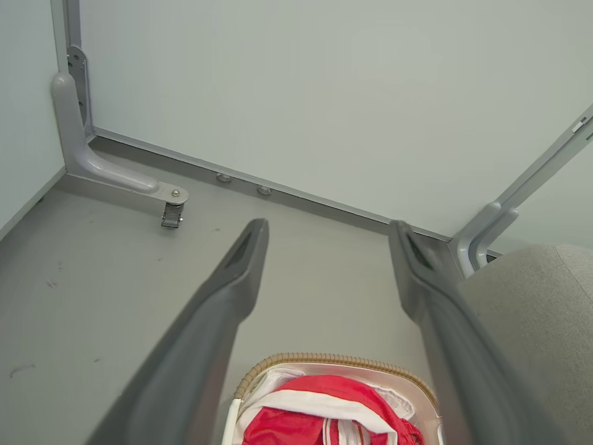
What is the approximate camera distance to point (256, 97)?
650 millimetres

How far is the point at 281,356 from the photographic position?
40.5cm

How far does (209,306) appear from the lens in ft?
0.26

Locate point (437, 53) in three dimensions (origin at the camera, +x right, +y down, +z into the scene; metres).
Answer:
(0.264, -0.319, 0.556)

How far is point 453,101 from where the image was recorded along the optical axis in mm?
614

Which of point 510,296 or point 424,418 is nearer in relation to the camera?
point 424,418

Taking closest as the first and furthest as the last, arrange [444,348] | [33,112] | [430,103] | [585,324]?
[444,348], [585,324], [33,112], [430,103]

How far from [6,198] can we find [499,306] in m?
0.85

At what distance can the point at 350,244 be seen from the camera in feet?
2.82

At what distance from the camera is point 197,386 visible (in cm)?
6.4

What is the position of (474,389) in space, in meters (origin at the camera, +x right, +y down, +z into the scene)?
(0.038, 0.036, 0.060)

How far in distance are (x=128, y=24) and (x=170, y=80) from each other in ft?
0.36

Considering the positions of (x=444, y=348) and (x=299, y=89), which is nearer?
(x=444, y=348)

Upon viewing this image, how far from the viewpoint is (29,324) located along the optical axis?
1.606 feet

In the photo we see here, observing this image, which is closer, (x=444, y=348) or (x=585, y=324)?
(x=444, y=348)

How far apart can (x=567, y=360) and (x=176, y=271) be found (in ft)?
2.30

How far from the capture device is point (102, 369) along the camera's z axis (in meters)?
0.48

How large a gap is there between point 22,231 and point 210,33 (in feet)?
1.70

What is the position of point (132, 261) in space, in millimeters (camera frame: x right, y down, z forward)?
(-328, 78, 625)

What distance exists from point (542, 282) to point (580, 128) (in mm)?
413

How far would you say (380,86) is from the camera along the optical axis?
0.61 m

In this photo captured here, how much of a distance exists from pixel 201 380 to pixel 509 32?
717mm

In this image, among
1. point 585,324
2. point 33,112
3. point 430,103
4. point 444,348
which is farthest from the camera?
point 430,103
